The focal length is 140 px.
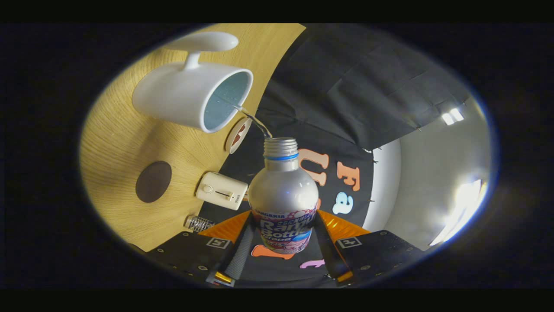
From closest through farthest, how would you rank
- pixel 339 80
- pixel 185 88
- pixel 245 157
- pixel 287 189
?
pixel 185 88, pixel 287 189, pixel 339 80, pixel 245 157

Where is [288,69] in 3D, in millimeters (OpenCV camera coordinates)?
(40, -586, 632)

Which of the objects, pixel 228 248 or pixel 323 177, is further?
pixel 323 177

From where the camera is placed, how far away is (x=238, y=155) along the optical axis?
2.816ft

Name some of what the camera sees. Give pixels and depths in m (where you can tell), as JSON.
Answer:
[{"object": "wooden table", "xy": [117, 143]}, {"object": "white cup", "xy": [186, 93], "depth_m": 0.053}, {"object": "dark round coaster", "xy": [153, 181]}, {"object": "silver bottle", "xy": [283, 190], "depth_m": 0.105}, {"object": "thin clear stream", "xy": [255, 121]}]

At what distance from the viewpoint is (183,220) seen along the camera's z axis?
353 mm

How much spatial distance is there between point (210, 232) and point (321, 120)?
1027 mm

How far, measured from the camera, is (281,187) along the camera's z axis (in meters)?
0.106

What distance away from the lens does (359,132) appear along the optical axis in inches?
37.90

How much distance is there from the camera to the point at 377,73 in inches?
18.75

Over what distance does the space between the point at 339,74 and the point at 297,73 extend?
0.779 feet

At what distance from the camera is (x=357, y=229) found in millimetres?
93

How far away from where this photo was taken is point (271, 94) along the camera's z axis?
0.832 metres

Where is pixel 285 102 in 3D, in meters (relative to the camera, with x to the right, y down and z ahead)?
(0.025, -0.455, 0.881)

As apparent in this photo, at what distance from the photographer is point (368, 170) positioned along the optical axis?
45.30 inches

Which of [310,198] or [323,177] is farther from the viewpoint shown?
[323,177]

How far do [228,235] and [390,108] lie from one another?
1054 mm

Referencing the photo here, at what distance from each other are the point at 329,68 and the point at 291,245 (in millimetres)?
835
